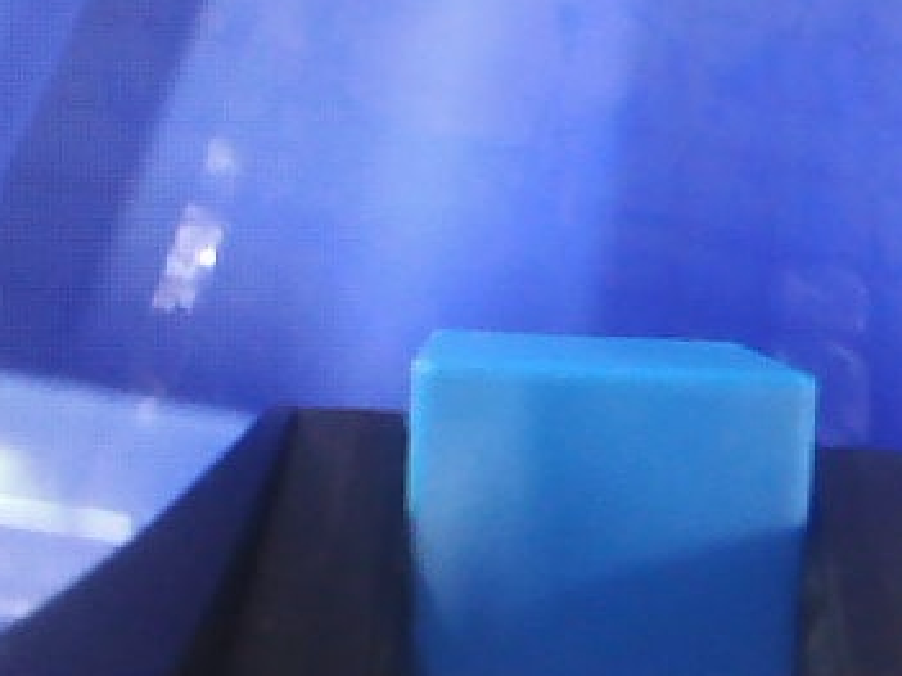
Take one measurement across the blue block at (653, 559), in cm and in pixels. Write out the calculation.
Real size ≈ 3.0 cm
Opposite edges: (416, 550), (798, 566)
Size in pixels = √((798 − 416)² + (566 − 550)²) = 382 px
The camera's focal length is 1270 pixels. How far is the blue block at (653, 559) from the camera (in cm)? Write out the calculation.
Depth = focal length × real size ÷ size in pixels = 1270 × 3.0 ÷ 382 = 10.0 cm
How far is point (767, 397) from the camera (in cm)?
9.8
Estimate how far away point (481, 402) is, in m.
0.097
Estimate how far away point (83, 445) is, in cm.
14.8
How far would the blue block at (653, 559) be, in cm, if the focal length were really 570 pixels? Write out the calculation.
Depth = focal length × real size ÷ size in pixels = 570 × 3.0 ÷ 382 = 4.5 cm
